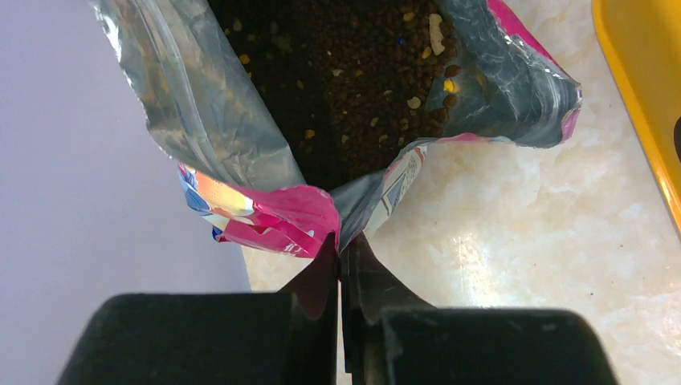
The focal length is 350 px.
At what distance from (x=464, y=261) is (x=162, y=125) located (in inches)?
10.68

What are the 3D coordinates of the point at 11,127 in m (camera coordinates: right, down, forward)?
(-0.415, -0.081, 0.426)

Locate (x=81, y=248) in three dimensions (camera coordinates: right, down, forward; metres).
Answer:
(-0.335, 0.070, 0.434)

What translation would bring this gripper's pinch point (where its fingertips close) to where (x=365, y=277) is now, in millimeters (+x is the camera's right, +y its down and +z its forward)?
(5, 3, -57)

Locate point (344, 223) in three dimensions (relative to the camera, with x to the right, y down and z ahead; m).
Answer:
(0.000, 0.011, 0.127)

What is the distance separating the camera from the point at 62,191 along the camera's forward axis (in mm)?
440

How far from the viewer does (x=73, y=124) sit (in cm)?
47.6

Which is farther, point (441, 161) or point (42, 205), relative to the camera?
point (42, 205)

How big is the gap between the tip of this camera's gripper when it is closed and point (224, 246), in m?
0.473

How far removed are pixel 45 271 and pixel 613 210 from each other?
0.568 m

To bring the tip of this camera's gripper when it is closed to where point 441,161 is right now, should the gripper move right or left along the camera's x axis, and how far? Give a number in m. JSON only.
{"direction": "right", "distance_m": 0.087}

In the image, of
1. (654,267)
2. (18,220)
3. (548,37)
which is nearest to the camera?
(654,267)

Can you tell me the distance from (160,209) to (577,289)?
0.528 meters

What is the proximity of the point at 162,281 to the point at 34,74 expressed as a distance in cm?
32.9

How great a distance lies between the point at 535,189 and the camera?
0.269m

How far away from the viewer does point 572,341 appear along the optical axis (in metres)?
0.031

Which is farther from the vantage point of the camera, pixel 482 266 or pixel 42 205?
pixel 42 205

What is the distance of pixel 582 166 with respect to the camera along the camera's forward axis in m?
0.249

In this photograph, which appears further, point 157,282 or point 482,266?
point 157,282

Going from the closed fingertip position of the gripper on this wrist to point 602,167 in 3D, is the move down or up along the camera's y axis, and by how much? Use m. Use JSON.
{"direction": "up", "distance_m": 0.037}

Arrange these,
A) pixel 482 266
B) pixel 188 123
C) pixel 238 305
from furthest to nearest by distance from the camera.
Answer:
pixel 482 266, pixel 188 123, pixel 238 305

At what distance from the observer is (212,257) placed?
1.815 ft

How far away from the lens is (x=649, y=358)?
9.00 inches

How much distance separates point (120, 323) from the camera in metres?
0.033

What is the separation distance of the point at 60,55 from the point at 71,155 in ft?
0.515

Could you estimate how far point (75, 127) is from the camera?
0.477 metres

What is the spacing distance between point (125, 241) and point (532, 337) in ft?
1.797
